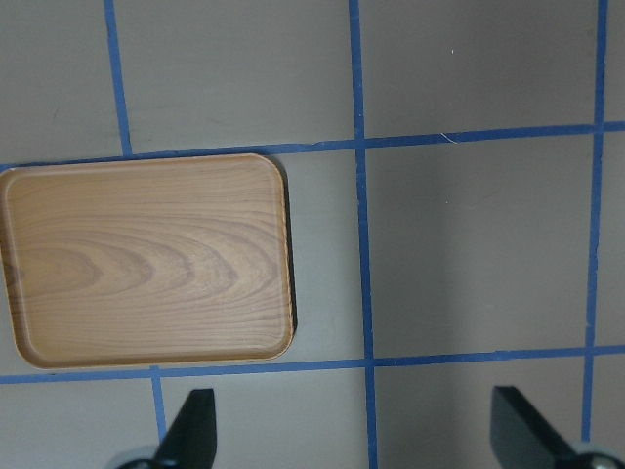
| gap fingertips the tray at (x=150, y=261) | 384 mm |
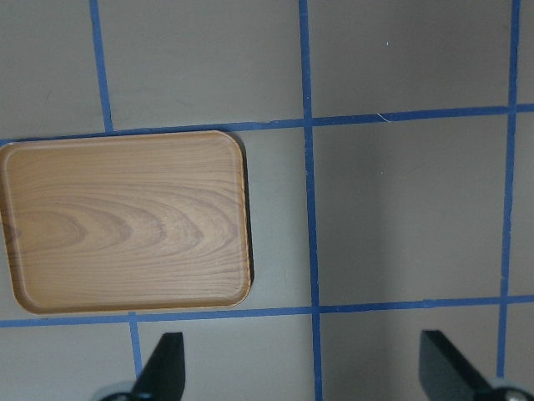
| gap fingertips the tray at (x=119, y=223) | 391 mm |
